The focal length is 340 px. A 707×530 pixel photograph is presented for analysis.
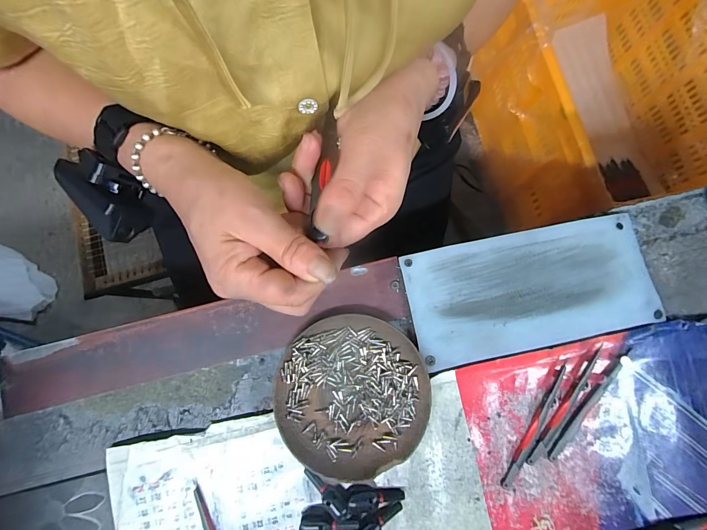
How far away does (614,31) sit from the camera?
0.718 m

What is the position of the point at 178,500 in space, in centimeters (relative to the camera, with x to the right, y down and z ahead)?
(-13.2, 17.9, 26.0)

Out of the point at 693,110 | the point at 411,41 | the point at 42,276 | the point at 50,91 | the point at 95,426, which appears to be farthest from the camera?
the point at 42,276

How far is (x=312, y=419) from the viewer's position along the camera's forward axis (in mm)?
262

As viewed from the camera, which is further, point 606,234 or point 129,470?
point 606,234

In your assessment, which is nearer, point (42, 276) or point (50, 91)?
point (50, 91)

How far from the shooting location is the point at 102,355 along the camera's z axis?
0.897ft

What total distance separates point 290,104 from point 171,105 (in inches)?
2.62

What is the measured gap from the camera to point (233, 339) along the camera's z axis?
0.275 m

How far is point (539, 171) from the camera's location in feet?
1.887

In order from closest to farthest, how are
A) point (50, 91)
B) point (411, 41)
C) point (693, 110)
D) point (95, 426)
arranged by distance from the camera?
point (411, 41), point (50, 91), point (95, 426), point (693, 110)

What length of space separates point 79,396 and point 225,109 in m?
0.248

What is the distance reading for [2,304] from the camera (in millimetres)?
905

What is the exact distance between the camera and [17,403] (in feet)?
0.885

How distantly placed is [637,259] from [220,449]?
36.6 cm

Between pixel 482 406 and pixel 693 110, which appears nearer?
pixel 482 406

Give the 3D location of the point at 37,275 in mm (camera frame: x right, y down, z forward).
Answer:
(-858, 29, 932)

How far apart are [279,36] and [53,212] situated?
110.9 cm

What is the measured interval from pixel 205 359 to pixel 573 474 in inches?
11.90

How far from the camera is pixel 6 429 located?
26.7 centimetres

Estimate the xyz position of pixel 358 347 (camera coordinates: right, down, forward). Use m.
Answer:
(0.004, 0.065, 0.270)

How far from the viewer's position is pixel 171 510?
0.852 feet

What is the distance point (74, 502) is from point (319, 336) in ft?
0.729
